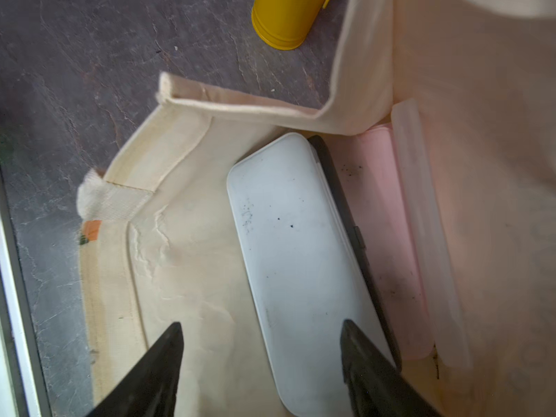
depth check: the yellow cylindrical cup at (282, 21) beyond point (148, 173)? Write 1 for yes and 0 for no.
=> 1
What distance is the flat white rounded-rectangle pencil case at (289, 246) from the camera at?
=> 18 centimetres
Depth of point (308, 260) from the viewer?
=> 18 centimetres
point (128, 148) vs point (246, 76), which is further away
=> point (246, 76)
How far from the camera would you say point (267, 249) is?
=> 19 centimetres
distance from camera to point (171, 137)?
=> 11 centimetres
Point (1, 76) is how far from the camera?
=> 24 centimetres
